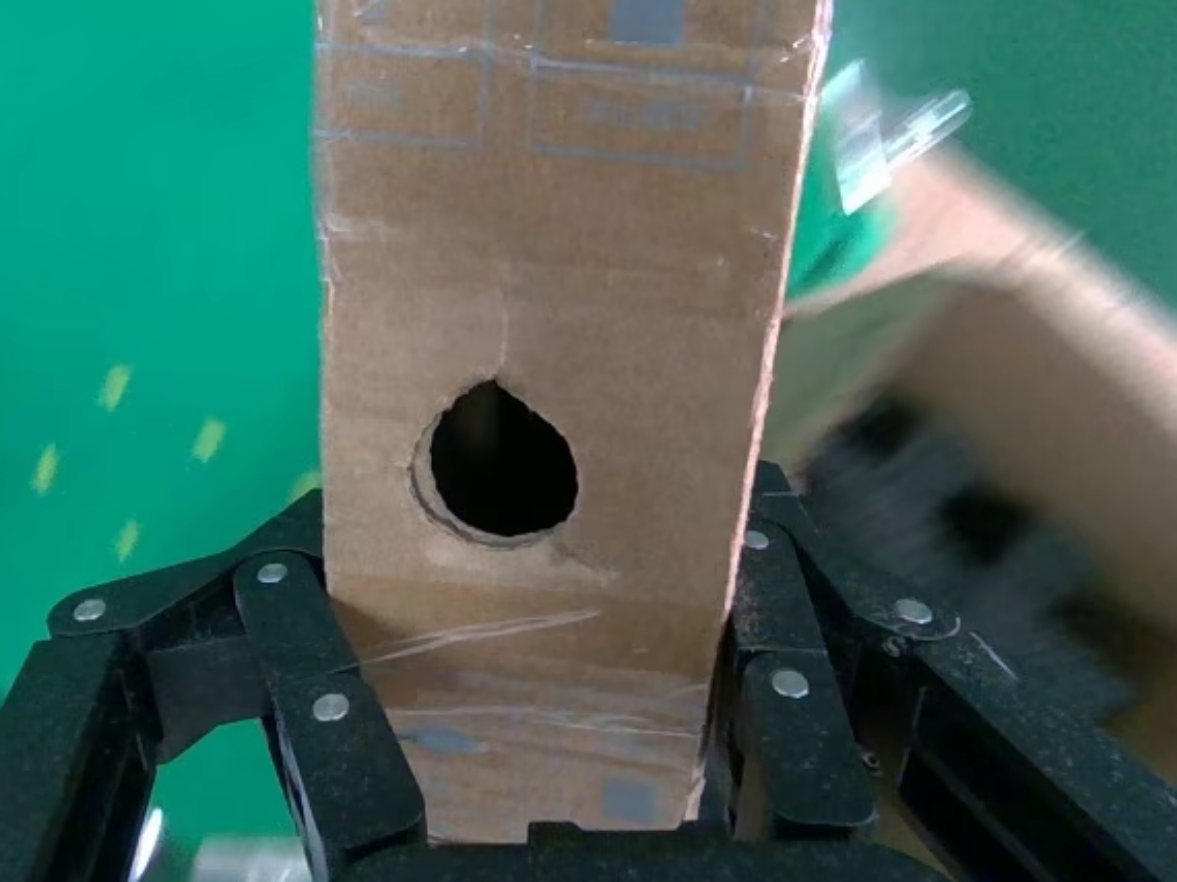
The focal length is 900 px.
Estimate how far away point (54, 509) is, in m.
0.51
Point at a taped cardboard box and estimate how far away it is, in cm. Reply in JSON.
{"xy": [568, 54], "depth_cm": 8.6}
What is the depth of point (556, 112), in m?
0.09
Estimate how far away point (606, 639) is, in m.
0.11
